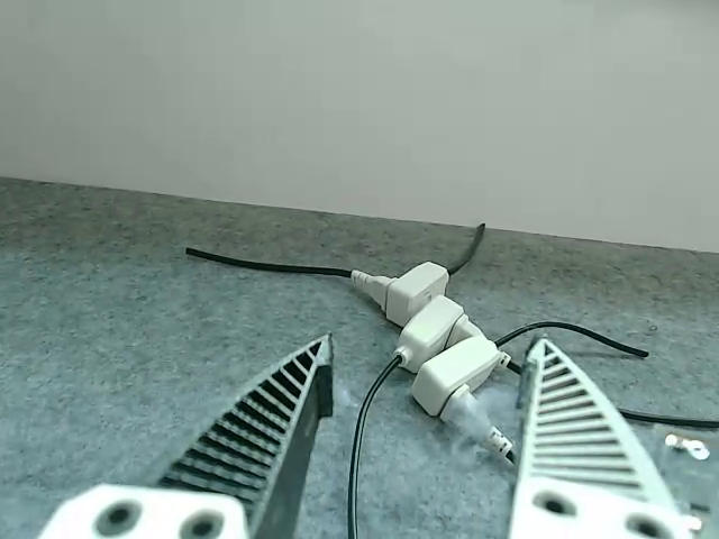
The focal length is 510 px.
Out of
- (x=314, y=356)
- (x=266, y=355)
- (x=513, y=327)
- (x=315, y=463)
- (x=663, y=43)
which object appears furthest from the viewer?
(x=663, y=43)

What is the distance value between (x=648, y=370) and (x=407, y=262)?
186 mm

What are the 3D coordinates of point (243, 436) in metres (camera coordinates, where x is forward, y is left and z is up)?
(0.091, 0.021, -0.030)

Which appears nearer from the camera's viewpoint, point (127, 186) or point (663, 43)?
point (663, 43)

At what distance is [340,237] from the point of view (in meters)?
0.436

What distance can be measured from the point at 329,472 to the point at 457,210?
297 mm

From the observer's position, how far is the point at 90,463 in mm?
233

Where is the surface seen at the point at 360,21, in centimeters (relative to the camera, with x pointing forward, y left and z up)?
(39.2, 0.0, 19.1)

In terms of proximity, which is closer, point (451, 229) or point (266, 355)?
point (266, 355)

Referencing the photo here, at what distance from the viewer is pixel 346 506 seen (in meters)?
0.229

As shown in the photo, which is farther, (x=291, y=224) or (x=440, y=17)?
(x=291, y=224)

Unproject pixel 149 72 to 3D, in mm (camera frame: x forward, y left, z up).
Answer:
(413, 170, 161)

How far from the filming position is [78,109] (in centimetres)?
42.9

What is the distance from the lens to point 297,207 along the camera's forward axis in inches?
18.59

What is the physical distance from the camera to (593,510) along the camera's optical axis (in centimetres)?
7.1

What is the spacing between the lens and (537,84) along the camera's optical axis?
1.360ft

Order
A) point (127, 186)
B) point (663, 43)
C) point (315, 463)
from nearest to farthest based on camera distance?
1. point (315, 463)
2. point (663, 43)
3. point (127, 186)

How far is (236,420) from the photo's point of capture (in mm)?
95

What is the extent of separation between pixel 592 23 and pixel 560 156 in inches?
4.19

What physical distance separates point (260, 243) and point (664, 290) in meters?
0.338

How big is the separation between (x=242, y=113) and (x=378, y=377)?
10.53 inches

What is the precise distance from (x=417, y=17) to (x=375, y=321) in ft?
0.773

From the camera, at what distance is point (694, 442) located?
28.5 centimetres
